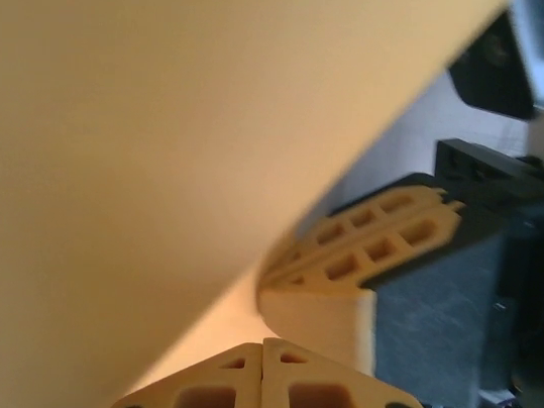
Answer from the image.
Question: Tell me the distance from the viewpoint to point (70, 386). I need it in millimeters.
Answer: 82 mm.

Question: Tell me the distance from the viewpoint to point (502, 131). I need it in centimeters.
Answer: 36.1 cm.

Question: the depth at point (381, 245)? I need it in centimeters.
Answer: 11.7 cm.

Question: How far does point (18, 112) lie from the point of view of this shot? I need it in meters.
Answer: 0.064 m.

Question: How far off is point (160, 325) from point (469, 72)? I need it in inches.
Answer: 4.6 in.

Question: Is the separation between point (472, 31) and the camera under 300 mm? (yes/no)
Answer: Yes.

